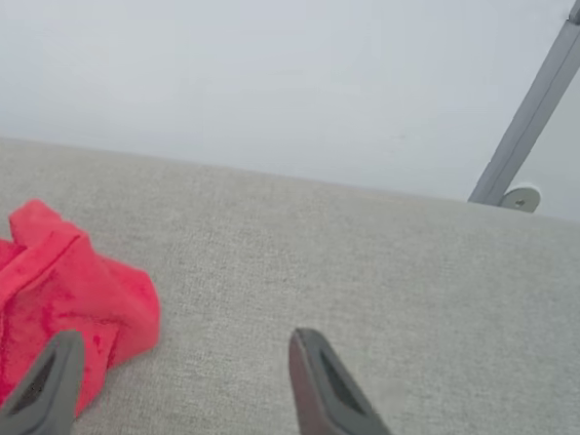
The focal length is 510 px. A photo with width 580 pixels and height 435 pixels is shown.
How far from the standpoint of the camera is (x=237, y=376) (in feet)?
0.860

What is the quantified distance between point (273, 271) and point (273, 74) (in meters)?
0.289

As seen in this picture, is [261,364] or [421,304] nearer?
[261,364]

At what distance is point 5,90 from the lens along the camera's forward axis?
55.3 centimetres

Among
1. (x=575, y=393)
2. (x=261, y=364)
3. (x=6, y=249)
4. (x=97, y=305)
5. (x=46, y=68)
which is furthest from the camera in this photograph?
(x=46, y=68)

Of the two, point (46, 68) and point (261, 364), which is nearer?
point (261, 364)

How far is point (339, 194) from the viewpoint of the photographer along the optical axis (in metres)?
0.435

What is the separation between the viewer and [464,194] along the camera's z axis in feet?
2.133

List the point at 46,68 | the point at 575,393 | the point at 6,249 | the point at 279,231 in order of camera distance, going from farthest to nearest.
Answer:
the point at 46,68, the point at 279,231, the point at 575,393, the point at 6,249

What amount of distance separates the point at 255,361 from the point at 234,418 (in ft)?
0.122

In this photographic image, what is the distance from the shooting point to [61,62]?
1.767 ft

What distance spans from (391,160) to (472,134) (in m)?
0.082

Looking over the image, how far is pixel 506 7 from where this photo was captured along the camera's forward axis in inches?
20.85

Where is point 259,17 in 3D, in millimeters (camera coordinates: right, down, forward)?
(-32, -190, 525)

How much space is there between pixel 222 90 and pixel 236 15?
0.247 feet

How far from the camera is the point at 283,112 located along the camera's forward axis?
58.4 centimetres

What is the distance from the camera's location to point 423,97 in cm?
57.9

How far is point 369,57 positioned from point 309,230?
24.5 cm

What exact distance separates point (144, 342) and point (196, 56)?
1.239ft

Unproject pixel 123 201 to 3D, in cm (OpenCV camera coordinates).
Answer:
(-12.2, -1.3, 36.6)

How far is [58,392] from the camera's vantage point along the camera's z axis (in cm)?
7.9

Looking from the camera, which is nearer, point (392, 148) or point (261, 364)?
point (261, 364)

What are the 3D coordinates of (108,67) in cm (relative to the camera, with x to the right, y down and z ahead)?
(-19.3, -16.2, 54.4)
